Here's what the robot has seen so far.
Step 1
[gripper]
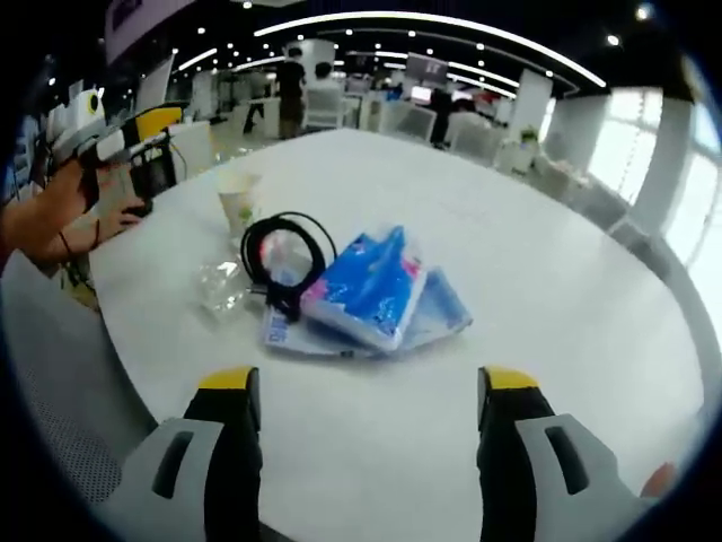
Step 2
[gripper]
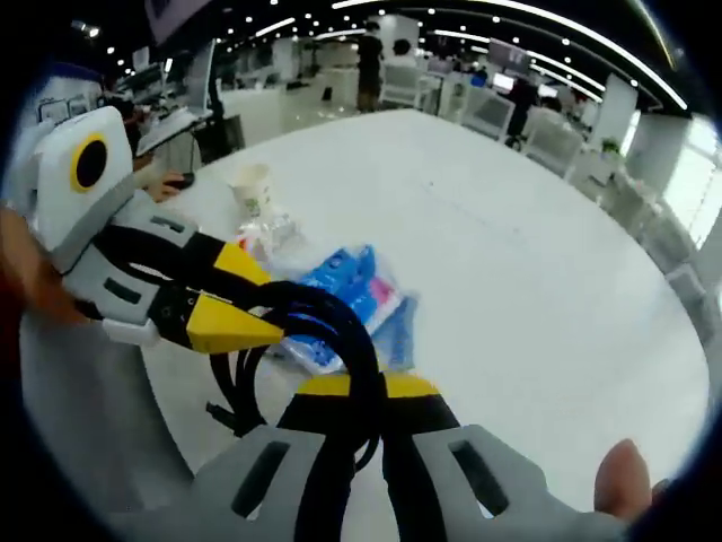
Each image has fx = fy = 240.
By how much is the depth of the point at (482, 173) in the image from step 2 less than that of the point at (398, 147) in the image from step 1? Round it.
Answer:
0.34 m
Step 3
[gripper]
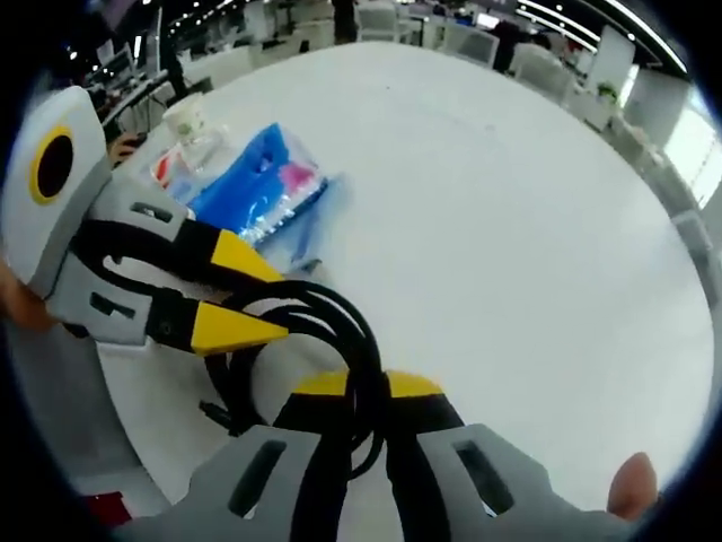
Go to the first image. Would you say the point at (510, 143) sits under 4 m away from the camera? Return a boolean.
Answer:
true
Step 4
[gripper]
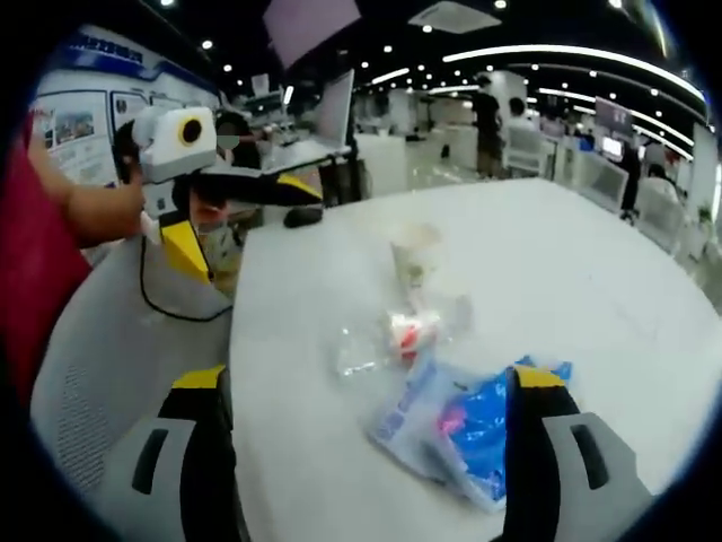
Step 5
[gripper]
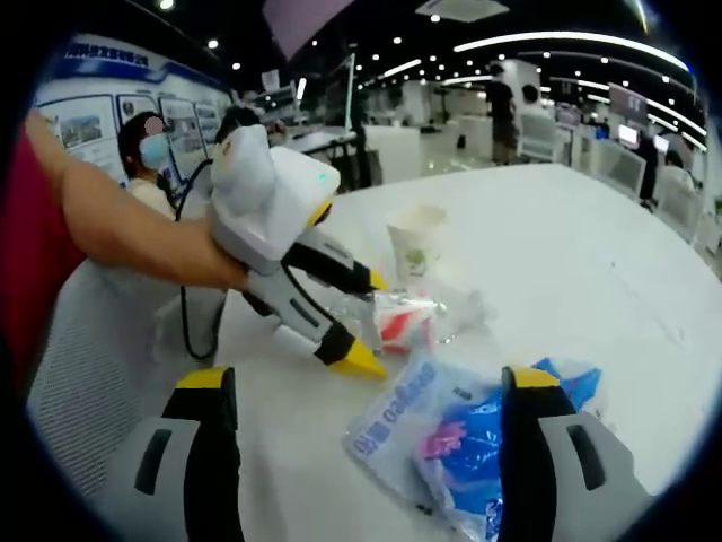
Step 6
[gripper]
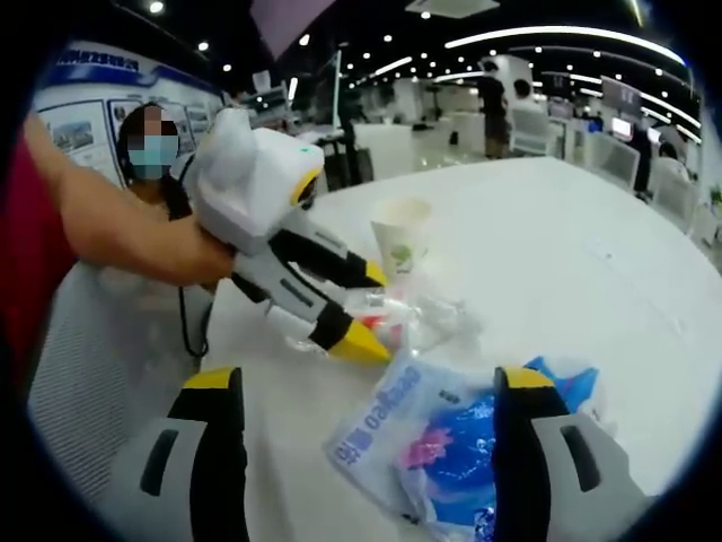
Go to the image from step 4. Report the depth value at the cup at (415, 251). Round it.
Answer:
0.28 m
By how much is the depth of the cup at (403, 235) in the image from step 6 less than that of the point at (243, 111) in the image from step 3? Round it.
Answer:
0.09 m
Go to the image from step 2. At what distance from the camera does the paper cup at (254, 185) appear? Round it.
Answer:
0.31 m
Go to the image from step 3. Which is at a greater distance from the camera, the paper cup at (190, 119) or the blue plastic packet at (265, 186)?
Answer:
the paper cup
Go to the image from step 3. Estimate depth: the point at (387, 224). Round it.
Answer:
0.19 m
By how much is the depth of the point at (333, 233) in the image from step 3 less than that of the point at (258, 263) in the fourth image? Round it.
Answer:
0.25 m
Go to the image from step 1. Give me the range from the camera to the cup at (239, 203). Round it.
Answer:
0.29 m
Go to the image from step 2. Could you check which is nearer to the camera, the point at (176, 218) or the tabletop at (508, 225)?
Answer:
the point at (176, 218)
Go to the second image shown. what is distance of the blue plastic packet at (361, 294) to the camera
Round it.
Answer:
0.25 m
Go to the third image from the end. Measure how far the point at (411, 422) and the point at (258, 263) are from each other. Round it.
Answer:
0.39 m
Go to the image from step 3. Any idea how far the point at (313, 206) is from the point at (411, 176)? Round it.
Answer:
0.10 m
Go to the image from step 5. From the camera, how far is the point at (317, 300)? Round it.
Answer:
0.29 m
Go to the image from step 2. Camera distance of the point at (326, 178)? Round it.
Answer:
0.46 m
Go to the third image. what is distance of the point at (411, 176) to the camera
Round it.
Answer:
0.22 m
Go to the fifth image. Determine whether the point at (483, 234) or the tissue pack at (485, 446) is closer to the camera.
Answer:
the tissue pack at (485, 446)
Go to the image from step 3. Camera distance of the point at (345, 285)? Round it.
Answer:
0.17 m
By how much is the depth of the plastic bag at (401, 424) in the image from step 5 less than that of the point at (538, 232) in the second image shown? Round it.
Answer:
0.24 m
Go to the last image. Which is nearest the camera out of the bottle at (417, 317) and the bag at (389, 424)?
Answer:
the bag
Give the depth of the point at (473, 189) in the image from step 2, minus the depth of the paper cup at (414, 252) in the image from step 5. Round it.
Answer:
0.21 m
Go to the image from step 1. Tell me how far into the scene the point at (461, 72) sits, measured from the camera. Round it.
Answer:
3.68 m
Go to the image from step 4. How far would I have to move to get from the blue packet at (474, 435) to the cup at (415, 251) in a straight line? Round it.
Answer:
0.21 m
